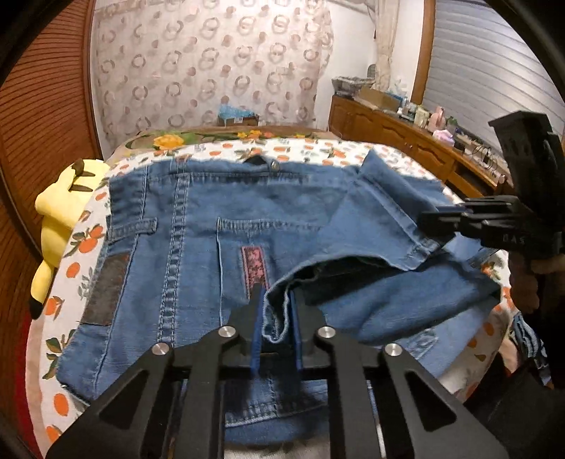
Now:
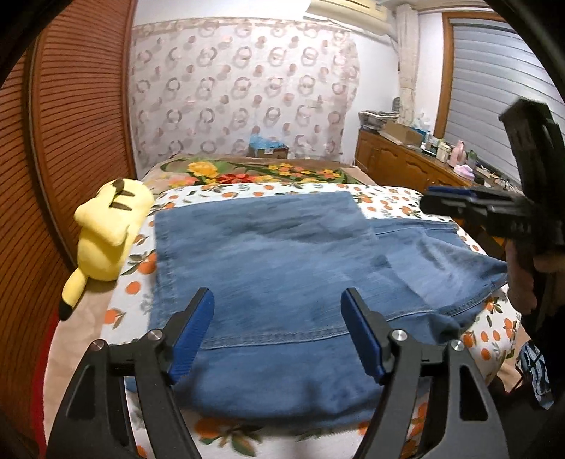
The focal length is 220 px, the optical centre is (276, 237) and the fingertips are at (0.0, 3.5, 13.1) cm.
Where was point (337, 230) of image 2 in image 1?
[303, 187]
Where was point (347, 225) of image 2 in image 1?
[315, 181]
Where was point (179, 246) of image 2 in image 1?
[123, 216]
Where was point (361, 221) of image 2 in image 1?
[332, 177]
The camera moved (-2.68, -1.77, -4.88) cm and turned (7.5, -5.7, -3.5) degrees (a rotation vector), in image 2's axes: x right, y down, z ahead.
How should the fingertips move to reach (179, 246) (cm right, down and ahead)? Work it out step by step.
Same point in image 1: (123, 216)
Lens distortion: too large to triangulate
Depth by eye: about 21.5 cm
Right of the camera: about -10.2 cm
Down from the camera: about 1.0 cm
Offset = (right, down, depth) - fingertips = (-10.2, 1.0, 21.5) - (0.0, 3.5, 13.1) = (-10.2, -2.5, 8.4) cm
If I closed now, would that point be between the fingertips? no
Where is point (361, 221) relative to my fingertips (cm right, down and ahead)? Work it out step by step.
Same point in image 1: (332, 177)
Lens distortion: too large to triangulate
Depth by eye: about 27.9 cm
Right of the camera: about 11.3 cm
Down from the camera: about -2.1 cm
Offset = (right, down, depth) - fingertips = (11.3, -2.1, 27.9) - (0.0, 3.5, 13.1) = (11.3, -5.6, 14.8) cm
If I closed now, would that point be between the fingertips? no
